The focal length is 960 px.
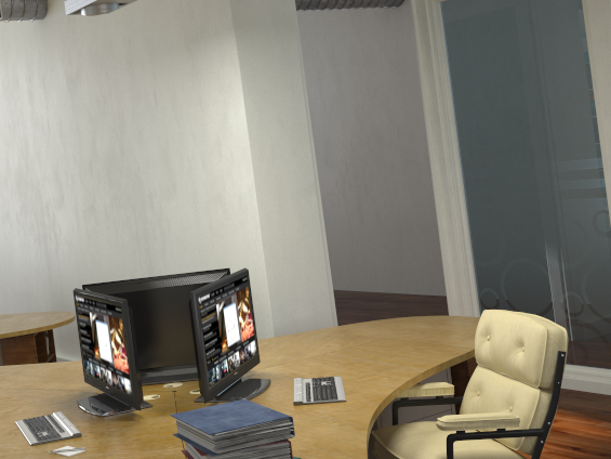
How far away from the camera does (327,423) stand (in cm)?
408

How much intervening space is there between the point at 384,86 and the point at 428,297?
102 inches

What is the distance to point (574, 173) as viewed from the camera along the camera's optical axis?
708 cm

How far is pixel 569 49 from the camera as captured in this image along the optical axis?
696 centimetres

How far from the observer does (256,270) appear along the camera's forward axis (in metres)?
6.82

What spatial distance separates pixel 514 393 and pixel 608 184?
278cm

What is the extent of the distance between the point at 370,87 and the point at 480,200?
493cm

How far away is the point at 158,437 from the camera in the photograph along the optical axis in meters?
4.04

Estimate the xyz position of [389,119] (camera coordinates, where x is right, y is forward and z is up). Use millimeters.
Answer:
(993, 12191, 1347)

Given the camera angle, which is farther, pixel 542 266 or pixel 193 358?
pixel 542 266

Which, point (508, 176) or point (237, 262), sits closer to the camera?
point (237, 262)

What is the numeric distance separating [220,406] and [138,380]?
939mm

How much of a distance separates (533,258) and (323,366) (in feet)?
9.08

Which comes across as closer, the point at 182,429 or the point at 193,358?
the point at 182,429

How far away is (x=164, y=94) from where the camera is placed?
7396mm

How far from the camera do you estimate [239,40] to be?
6.66 meters

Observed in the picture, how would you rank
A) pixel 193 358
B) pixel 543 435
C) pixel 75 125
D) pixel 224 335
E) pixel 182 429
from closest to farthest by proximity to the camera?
pixel 182 429 < pixel 543 435 < pixel 224 335 < pixel 193 358 < pixel 75 125

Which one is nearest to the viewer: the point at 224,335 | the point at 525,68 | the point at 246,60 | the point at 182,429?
the point at 182,429

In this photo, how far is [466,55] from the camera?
7592mm

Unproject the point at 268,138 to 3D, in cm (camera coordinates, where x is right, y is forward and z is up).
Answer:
(-26, 680, 64)

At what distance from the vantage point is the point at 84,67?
8.31m

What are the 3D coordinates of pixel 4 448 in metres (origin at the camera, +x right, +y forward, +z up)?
(-1.29, 4.03, -0.96)

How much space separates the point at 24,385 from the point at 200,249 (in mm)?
2291
